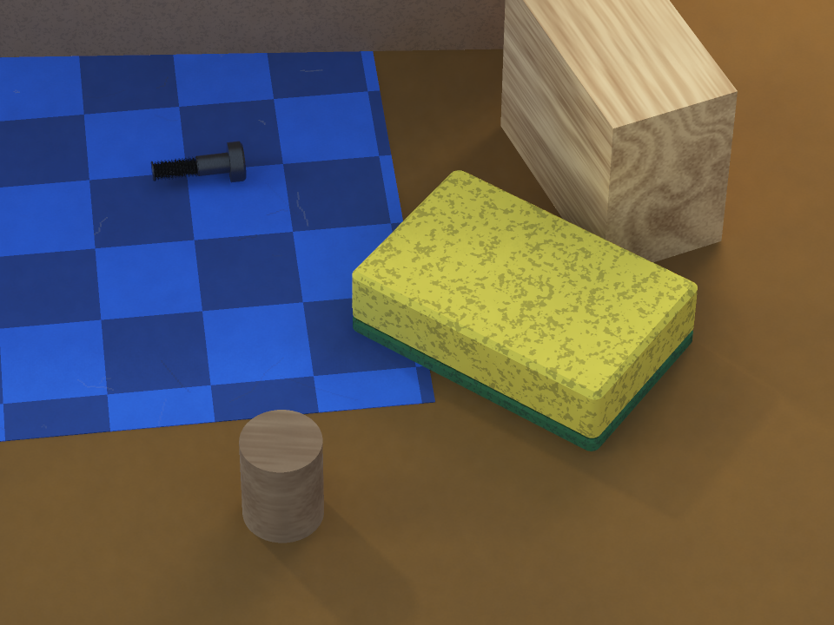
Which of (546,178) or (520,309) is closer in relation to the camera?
(520,309)

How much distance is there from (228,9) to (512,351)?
0.214 meters

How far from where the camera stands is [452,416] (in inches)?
44.31

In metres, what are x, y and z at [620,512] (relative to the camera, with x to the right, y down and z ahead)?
(0.070, 0.068, 1.096)

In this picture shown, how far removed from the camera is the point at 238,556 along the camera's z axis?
108.1 centimetres

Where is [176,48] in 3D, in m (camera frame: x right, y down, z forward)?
(-0.094, -0.103, 1.253)

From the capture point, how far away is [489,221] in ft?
3.773

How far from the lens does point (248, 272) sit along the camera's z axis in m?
1.173

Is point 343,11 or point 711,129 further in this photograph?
point 343,11

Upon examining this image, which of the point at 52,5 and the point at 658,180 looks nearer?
the point at 658,180

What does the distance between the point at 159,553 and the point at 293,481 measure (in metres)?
0.056

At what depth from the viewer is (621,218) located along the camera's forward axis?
1.154 meters

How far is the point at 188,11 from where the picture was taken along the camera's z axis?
1.240 meters

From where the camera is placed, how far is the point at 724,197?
117.0 cm

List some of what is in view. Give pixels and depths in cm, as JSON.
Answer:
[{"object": "block", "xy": [620, 120], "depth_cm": 112.2}, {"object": "sponge", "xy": [524, 308], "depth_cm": 112.0}]

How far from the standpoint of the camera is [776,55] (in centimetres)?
125.8

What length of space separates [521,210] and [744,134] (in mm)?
118

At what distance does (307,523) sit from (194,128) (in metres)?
0.207
